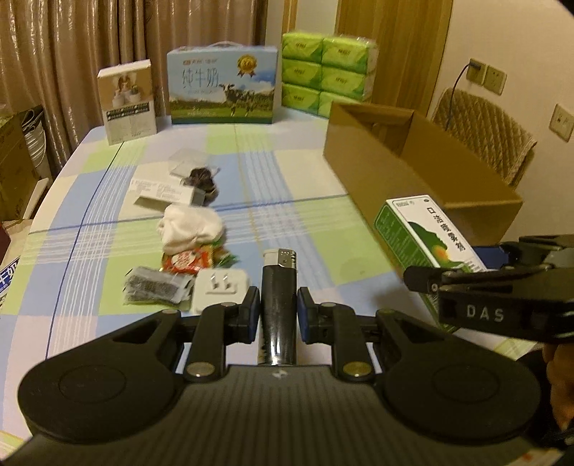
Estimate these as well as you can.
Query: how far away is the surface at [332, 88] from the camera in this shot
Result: Around 66.4 cm.
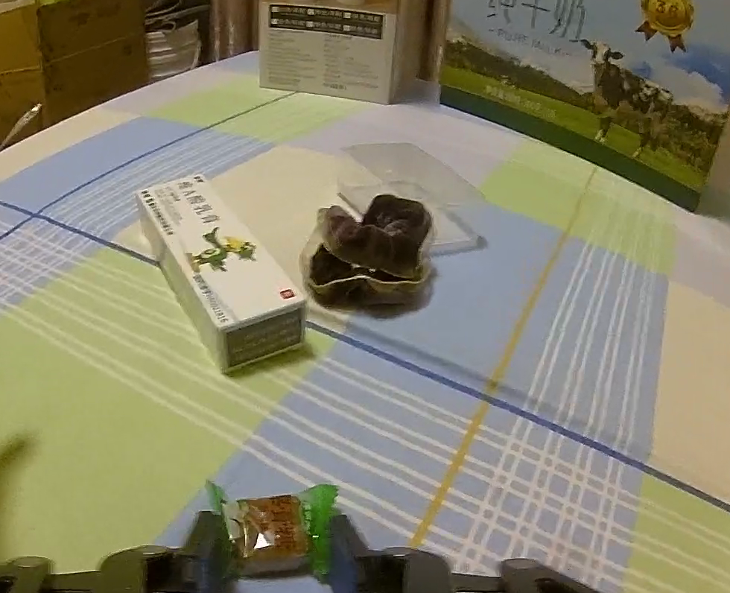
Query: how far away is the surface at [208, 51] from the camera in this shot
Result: Around 145.1 cm.
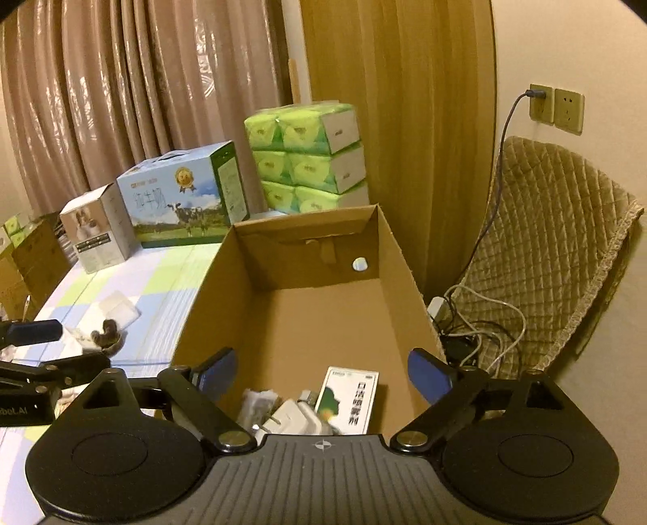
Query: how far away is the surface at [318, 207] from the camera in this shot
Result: Around 62.0 cm.
